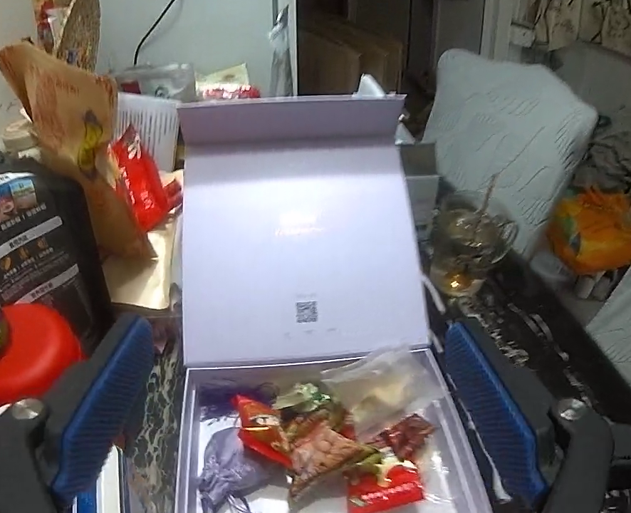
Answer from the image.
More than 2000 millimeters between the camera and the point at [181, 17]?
no
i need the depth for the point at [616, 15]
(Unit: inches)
The depth is 67 inches.
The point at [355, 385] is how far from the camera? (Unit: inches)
Its depth is about 13 inches.
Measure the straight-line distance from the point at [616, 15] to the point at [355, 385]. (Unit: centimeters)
~252 centimeters
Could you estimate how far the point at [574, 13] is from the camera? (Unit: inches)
I'd estimate 66 inches.
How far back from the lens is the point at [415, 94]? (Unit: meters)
Around 2.60 meters.
